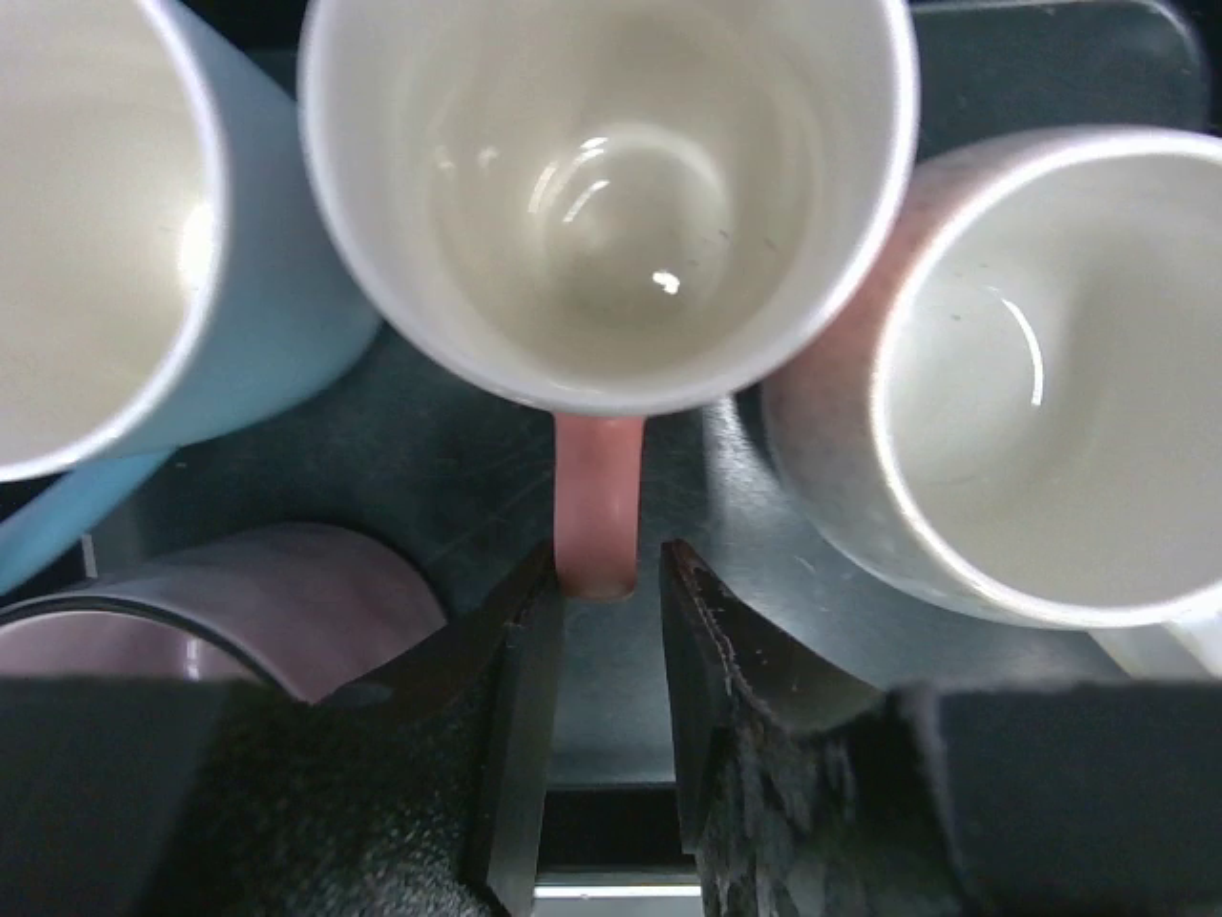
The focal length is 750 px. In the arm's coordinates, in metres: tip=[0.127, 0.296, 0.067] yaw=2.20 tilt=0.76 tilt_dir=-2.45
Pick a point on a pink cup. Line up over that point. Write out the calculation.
Pink cup: pixel (608, 191)
Going straight down, the gripper lands at: (614, 560)
Offset right in the picture ≈ -0.003 m
Offset up in the picture ≈ 0.078 m
Picture right, in the arm's axes = (cos(yaw), sin(yaw)) = (cos(2.20), sin(2.20)) = (-0.589, 0.808)
Picture up, in the arm's axes = (-sin(yaw), cos(yaw)) = (-0.808, -0.589)
Move = offset right × picture right + offset up × picture up = -0.003 × (-0.589, 0.808) + 0.078 × (-0.808, -0.589) = (-0.061, -0.048) m
Target = tip + move = (0.127, 0.296) + (-0.061, -0.048) = (0.066, 0.248) m
Distance to move = √((-0.061)² + (-0.048)²) = 0.078 m
Lined up to begin with (within 0.02 m)? 0.078 ≥ 0.02, so no
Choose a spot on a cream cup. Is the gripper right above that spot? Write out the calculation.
Cream cup: pixel (1032, 383)
Going straight down, the gripper lands at: (614, 560)
Offset right in the picture ≈ 0.103 m
Offset up in the picture ≈ 0.034 m
Picture right, in the arm's axes = (cos(yaw), sin(yaw)) = (cos(2.20), sin(2.20)) = (-0.589, 0.808)
Picture up, in the arm's axes = (-sin(yaw), cos(yaw)) = (-0.808, -0.589)
Move = offset right × picture right + offset up × picture up = 0.103 × (-0.589, 0.808) + 0.034 × (-0.808, -0.589) = (-0.088, 0.063) m
Target = tip + move = (0.127, 0.296) + (-0.088, 0.063) = (0.039, 0.359) m
Distance to move = √((-0.088)² + 0.063²) = 0.108 m
Lined up (within 0.02 m)? 0.108 ≥ 0.02, so no
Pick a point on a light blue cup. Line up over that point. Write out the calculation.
Light blue cup: pixel (249, 287)
Going straight down, the gripper lands at: (614, 560)
Offset right in the picture ≈ -0.053 m
Offset up in the picture ≈ 0.050 m
Picture right, in the arm's axes = (cos(yaw), sin(yaw)) = (cos(2.20), sin(2.20)) = (-0.589, 0.808)
Picture up, in the arm's axes = (-sin(yaw), cos(yaw)) = (-0.808, -0.589)
Move = offset right × picture right + offset up × picture up = -0.053 × (-0.589, 0.808) + 0.050 × (-0.808, -0.589) = (-0.009, -0.072) m
Target = tip + move = (0.127, 0.296) + (-0.009, -0.072) = (0.118, 0.224) m
Distance to move = √((-0.009)² + (-0.072)²) = 0.073 m
Lined up to begin with (within 0.02 m)? 0.073 ≥ 0.02, so no
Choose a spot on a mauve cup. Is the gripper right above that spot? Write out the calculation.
Mauve cup: pixel (287, 602)
Going straight down, the gripper lands at: (614, 560)
Offset right in the picture ≈ -0.065 m
Offset up in the picture ≈ -0.008 m
Picture right, in the arm's axes = (cos(yaw), sin(yaw)) = (cos(2.20), sin(2.20)) = (-0.589, 0.808)
Picture up, in the arm's axes = (-sin(yaw), cos(yaw)) = (-0.808, -0.589)
Move = offset right × picture right + offset up × picture up = -0.065 × (-0.589, 0.808) + (-0.008) × (-0.808, -0.589) = (0.045, -0.048) m
Target = tip + move = (0.127, 0.296) + (0.045, -0.048) = (0.172, 0.248) m
Distance to move = √(0.045² + (-0.048)²) = 0.066 m
Lined up (within 0.02 m)? 0.066 ≥ 0.02, so no
